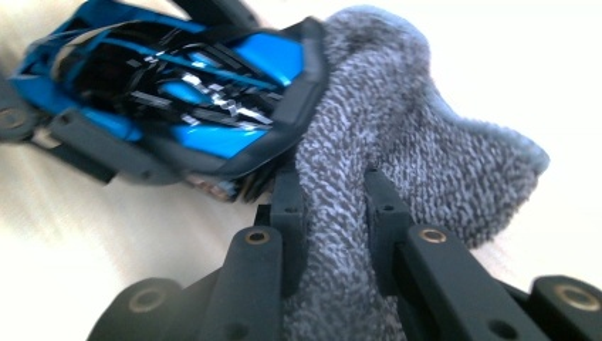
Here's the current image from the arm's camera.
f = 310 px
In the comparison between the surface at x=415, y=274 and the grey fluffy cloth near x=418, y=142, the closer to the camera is the surface at x=415, y=274.
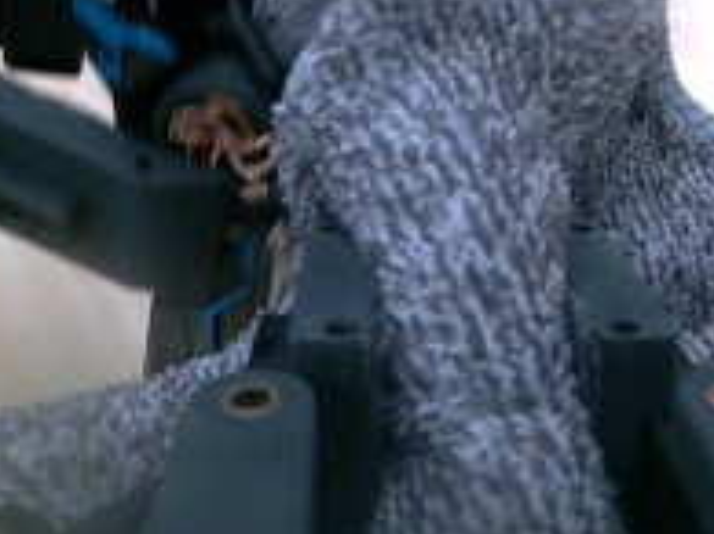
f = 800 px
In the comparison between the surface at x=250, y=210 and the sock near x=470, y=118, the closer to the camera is the sock near x=470, y=118.
